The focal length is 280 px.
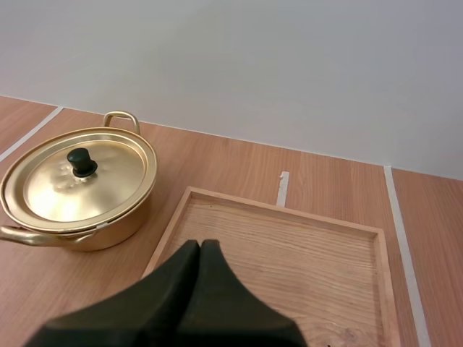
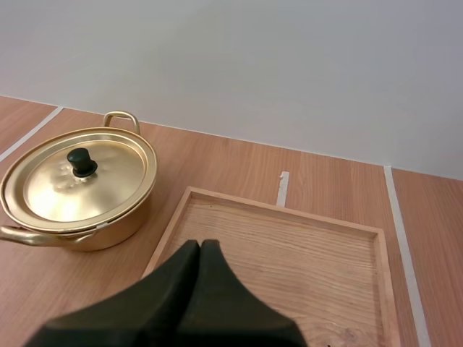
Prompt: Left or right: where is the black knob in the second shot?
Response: left

